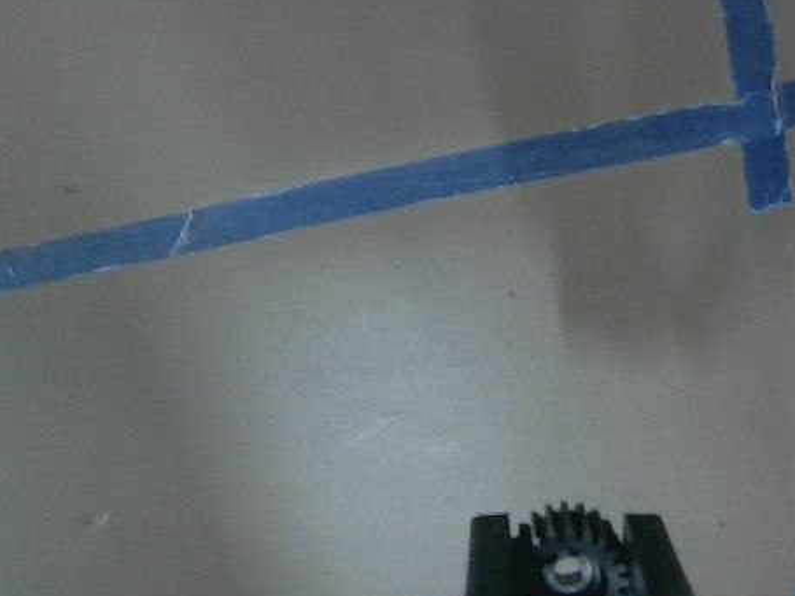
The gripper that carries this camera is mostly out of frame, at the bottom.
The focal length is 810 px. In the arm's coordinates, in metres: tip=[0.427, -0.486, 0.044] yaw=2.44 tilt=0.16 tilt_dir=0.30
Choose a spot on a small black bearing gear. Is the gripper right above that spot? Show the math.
Small black bearing gear: at (569, 561)
Going straight down, the gripper lands at: (567, 571)
Offset right in the picture ~ 0.000 m
Offset up in the picture ~ 0.011 m
Picture right, in the arm's axes = (cos(yaw), sin(yaw)) = (cos(2.44), sin(2.44)) = (-0.764, 0.645)
Picture up, in the arm's axes = (-sin(yaw), cos(yaw)) = (-0.645, -0.764)
Move = offset right * picture right + offset up * picture up = 0.000 * (-0.764, 0.645) + 0.011 * (-0.645, -0.764) = (-0.007, -0.008) m
New position = tip + move = (0.427, -0.486) + (-0.007, -0.008) = (0.420, -0.494) m
Distance to move = sqrt((-0.007)**2 + (-0.008)**2) = 0.011 m
Lined up (within 0.02 m)? 0.011 < 0.02, so yes
